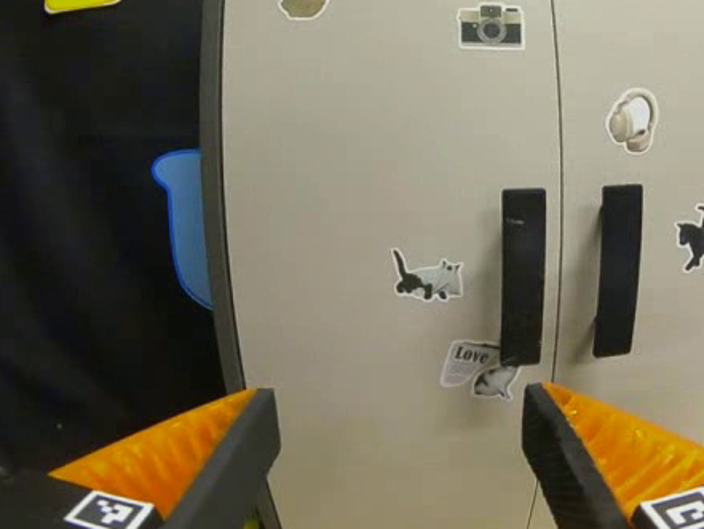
Looking at this photo, what's the depth of the point at (387, 413)?
0.429 m
please estimate depth for the point at (200, 467)
0.115 m
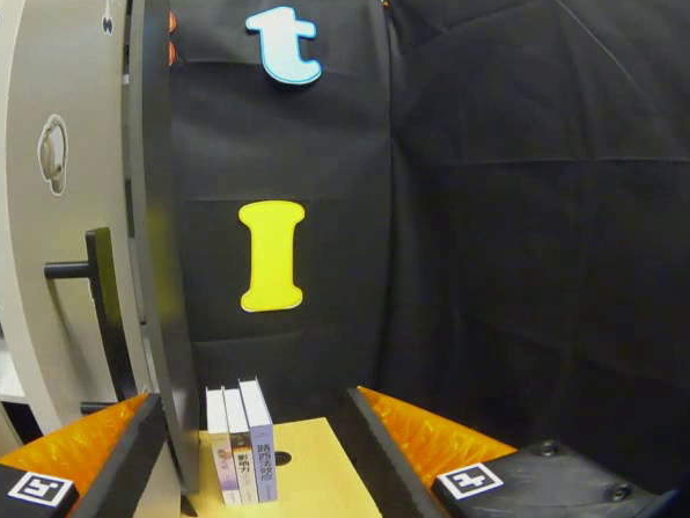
Looking at this photo, what's the depth of the point at (418, 283)?
0.899 m
please estimate depth for the point at (530, 107)
0.557 m
